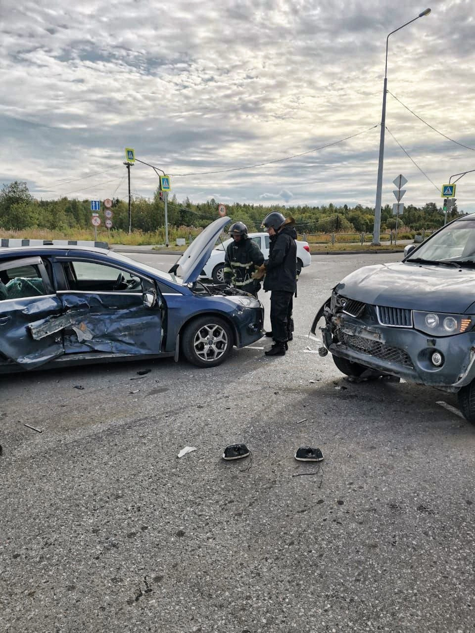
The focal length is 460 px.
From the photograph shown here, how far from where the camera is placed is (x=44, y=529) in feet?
8.52

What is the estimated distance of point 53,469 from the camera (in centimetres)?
325

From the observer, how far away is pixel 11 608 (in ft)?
6.73

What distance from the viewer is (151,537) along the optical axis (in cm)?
252

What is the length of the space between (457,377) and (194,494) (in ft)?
7.08

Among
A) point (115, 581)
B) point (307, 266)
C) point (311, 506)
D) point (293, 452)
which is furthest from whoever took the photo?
point (307, 266)

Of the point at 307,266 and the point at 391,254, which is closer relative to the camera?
the point at 307,266

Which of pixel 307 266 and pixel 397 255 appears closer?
pixel 307 266

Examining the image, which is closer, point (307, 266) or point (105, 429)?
point (105, 429)

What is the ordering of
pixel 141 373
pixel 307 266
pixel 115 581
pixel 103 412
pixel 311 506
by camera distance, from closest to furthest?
pixel 115 581
pixel 311 506
pixel 103 412
pixel 141 373
pixel 307 266

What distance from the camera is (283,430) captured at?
12.5 feet

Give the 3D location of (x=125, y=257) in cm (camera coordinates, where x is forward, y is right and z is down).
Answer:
(576, -138, -73)

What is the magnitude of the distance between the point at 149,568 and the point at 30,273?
3680 mm

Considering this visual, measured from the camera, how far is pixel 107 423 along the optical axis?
13.2ft

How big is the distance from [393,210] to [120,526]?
23321 mm

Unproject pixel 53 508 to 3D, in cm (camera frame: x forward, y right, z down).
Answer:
(279, -111, 115)

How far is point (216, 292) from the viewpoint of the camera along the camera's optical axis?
616 cm

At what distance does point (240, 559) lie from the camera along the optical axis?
235cm

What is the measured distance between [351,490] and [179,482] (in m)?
1.11

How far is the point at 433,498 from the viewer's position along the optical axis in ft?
9.42

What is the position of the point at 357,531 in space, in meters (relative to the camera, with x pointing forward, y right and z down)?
(2.56, 0.66, 1.18)

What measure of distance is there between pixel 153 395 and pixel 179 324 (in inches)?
39.7

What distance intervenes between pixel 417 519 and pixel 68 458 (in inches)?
94.3
